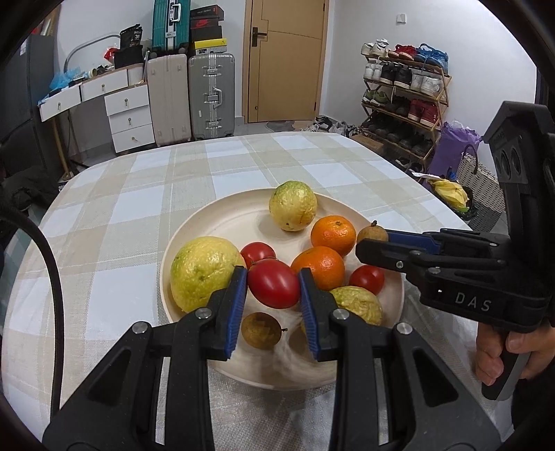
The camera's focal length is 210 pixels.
how much farther the shoe rack at pixel (402, 100) is than the surface at (307, 297)	1229 mm
depth at the surface at (117, 153)	1557 mm
cream plate (x, y)	(221, 228)
